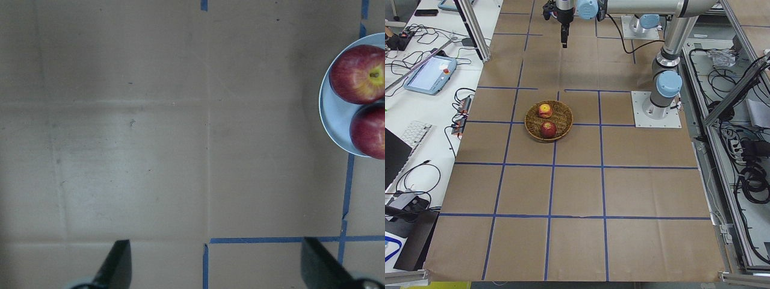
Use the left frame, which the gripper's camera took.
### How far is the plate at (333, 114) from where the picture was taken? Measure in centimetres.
43.1 cm

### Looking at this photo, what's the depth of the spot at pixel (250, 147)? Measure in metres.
0.450 m

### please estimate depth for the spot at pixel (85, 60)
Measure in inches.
16.6 in

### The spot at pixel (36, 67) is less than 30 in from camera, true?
yes

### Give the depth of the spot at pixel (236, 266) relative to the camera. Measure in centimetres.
49.5 cm

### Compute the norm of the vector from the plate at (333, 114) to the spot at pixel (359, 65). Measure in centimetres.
9.2 cm

